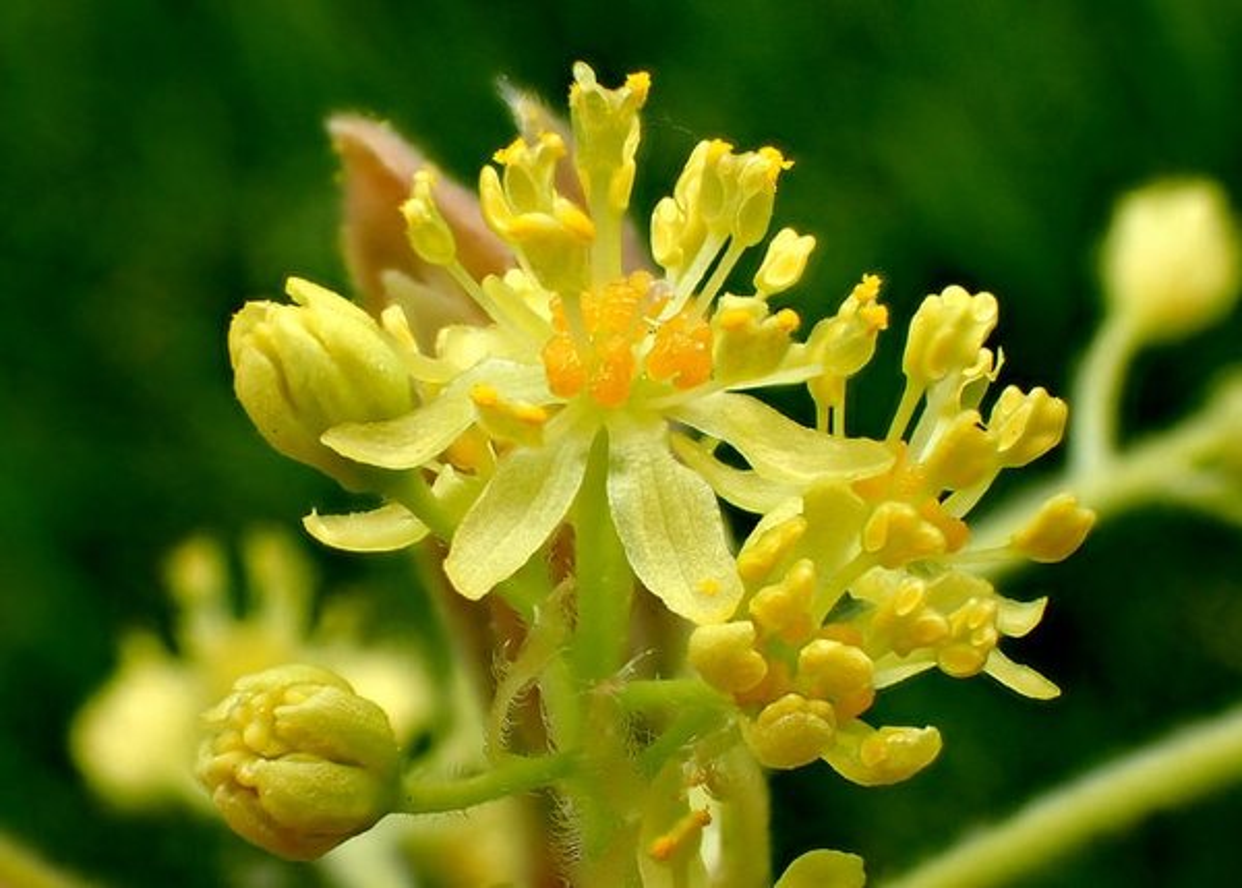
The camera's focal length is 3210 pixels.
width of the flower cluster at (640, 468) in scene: 12 millimeters
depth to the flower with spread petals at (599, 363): 45 millimeters
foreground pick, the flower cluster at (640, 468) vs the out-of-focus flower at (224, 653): the flower cluster
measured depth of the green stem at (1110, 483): 66 millimeters
